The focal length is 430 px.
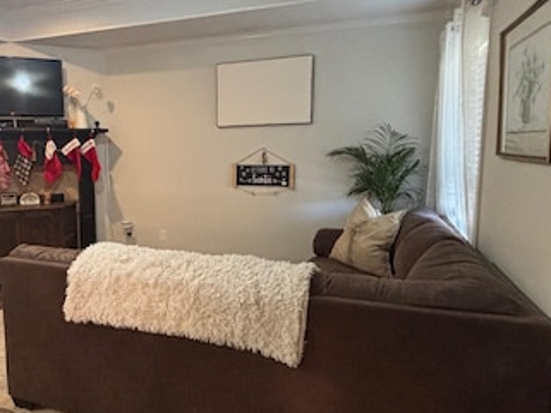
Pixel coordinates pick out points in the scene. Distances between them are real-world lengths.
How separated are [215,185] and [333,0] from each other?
2.03 m

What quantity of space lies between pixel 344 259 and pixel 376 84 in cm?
171

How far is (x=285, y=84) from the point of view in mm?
4259

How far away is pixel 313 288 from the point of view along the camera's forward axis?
1725 mm

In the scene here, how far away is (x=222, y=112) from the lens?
4.39 metres

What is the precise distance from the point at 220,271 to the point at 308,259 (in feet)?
8.32

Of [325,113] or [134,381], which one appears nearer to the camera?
[134,381]

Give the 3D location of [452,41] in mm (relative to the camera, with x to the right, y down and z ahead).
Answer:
(1143, -1132, 3328)

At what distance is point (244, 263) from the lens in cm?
187

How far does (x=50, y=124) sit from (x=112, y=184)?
0.96 m

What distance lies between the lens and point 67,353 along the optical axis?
1912 millimetres

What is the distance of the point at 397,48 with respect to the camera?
4.14 meters

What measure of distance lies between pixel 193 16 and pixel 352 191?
211 centimetres

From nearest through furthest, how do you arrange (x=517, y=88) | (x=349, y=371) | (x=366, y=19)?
(x=349, y=371)
(x=517, y=88)
(x=366, y=19)

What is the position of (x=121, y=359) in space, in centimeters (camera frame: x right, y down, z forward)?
(-71, 69, 186)

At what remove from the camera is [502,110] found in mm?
2346

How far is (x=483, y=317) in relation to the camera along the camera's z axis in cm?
160

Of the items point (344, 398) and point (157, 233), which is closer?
point (344, 398)

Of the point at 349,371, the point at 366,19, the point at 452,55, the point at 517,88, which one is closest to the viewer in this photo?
the point at 349,371

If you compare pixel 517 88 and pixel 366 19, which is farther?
pixel 366 19

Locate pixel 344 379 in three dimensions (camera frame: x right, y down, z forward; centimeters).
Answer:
(23, 64, 170)

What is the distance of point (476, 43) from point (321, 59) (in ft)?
5.16

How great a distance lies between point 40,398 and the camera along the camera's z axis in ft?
6.59
